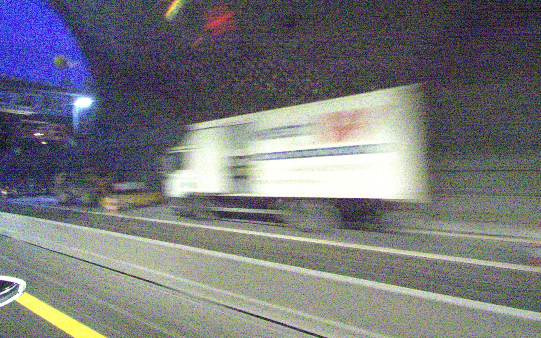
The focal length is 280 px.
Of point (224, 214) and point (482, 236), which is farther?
point (224, 214)

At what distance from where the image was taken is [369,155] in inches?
238

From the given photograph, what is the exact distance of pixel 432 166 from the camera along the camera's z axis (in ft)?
28.0

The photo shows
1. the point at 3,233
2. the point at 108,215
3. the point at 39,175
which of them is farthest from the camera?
the point at 39,175

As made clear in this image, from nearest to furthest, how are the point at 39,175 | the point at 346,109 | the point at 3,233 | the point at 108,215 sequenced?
1. the point at 346,109
2. the point at 3,233
3. the point at 108,215
4. the point at 39,175

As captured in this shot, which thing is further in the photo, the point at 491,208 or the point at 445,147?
the point at 445,147

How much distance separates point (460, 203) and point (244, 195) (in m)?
6.26

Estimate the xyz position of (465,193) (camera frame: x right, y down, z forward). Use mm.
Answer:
(5660, 542, 8055)

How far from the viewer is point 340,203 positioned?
7129 millimetres

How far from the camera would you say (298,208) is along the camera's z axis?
7.13 meters

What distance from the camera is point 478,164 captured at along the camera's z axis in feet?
26.1

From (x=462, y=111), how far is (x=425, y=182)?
86.2 inches

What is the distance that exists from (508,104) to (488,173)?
1.82 meters

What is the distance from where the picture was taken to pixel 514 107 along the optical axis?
7352 mm

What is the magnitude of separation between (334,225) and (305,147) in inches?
104

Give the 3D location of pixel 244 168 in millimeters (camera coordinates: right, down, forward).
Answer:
(-757, -170, 7926)

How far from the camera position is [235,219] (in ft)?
30.6

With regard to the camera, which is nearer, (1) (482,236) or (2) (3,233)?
(1) (482,236)

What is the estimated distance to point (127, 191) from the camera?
504 inches

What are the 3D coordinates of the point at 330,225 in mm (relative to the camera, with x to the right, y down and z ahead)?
(1766, 1446, 8113)

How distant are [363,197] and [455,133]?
14.0 feet

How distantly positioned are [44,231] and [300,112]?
20.3 feet

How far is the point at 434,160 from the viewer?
8.53 metres
